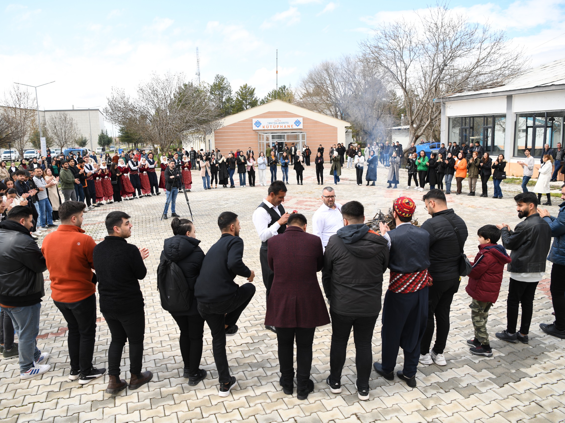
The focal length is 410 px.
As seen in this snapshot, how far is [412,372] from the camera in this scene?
13.2 feet

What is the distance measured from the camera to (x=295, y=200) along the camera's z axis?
1579cm

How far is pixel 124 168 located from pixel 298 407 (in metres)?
14.1

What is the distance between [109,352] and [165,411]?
0.80 meters

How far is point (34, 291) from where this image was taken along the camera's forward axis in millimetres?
4078

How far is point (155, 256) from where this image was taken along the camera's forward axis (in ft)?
28.3

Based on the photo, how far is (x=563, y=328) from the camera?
197 inches

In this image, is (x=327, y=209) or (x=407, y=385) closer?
(x=407, y=385)

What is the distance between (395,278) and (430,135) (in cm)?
3160

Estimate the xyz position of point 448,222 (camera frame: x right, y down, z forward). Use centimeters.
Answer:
(165, 11, 411)

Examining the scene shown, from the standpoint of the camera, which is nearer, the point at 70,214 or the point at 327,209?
the point at 70,214

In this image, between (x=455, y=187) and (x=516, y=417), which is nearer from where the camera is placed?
(x=516, y=417)

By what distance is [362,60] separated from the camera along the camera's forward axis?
3002 centimetres

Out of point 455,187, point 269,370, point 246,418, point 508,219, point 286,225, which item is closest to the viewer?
point 246,418

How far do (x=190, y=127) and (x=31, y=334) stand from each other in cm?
3351

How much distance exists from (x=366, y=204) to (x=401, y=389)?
34.9ft

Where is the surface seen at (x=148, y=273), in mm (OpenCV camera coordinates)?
(-2534, 1171, 7635)

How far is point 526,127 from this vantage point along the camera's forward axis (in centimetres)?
2105

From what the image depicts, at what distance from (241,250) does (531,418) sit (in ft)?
9.44

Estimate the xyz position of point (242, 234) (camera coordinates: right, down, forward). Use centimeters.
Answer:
(-105, 60, 1057)

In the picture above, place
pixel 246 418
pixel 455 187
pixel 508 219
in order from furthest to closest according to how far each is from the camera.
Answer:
pixel 455 187 > pixel 508 219 > pixel 246 418

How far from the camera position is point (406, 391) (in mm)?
3944

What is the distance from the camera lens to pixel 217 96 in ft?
161
